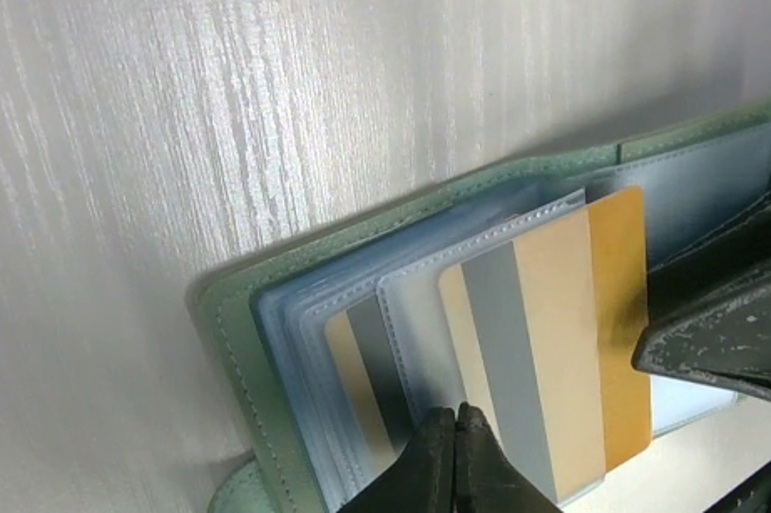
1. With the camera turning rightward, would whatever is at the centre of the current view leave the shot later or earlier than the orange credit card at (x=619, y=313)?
earlier
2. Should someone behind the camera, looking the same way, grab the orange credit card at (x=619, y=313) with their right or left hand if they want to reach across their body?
left
